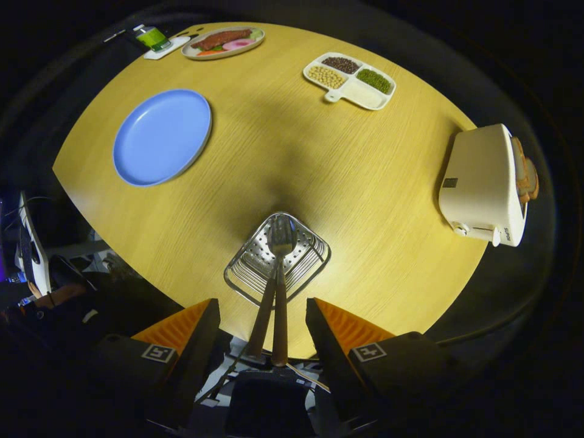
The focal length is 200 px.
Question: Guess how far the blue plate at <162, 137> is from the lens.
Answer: Depth: 26.8 cm.

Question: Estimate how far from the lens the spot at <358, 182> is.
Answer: I'd estimate 28.5 cm.

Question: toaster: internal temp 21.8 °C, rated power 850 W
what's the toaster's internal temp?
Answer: 21.8 °C

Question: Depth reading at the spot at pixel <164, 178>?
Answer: It's roughly 27.0 cm from the lens.

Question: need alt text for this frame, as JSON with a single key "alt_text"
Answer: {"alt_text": "Wrist camera view of a wooden table with a blue plate, a divided white tray of beans, a toaster and a wire basket holding utensils, with two orange-padded gripper jaws at the bottom."}

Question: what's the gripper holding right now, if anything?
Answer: Nothing clearly gripped; the jaws are open.

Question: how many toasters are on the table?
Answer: There is one toaster on the table.

